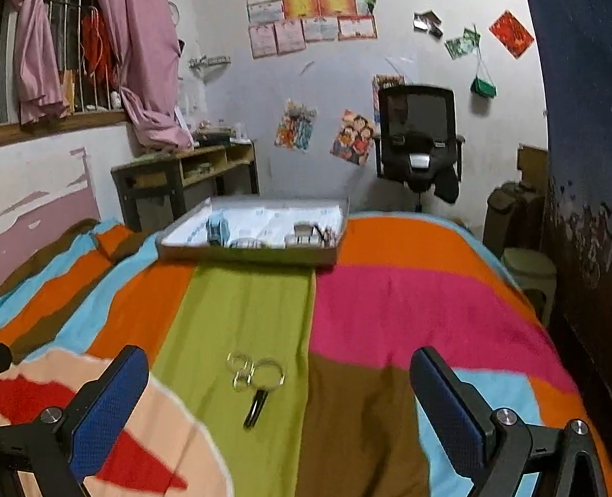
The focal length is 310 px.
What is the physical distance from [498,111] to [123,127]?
2.536 m

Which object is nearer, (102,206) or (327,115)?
(102,206)

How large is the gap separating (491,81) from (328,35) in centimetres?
128.5

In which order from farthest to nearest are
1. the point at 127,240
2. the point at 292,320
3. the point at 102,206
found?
the point at 102,206
the point at 127,240
the point at 292,320

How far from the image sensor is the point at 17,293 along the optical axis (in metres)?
0.655

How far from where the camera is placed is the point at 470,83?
187.5 centimetres

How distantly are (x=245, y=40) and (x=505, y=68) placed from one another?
204.0cm

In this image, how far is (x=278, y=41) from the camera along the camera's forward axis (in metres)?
1.999

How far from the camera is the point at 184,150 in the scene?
1434 millimetres

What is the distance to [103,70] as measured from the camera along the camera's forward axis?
1.153 meters

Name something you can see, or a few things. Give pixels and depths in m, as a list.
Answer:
- striped blanket [375,302]: 0.449 m

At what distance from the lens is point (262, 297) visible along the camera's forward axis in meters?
0.471

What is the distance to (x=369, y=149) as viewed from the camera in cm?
222.3

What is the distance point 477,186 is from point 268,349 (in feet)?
7.657

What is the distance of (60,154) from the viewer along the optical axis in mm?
953

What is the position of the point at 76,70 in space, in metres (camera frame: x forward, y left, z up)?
(1.000, 1.054, 0.870)

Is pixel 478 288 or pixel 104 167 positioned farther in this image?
pixel 104 167

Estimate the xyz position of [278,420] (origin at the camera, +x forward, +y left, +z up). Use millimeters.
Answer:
(315, 28, -195)
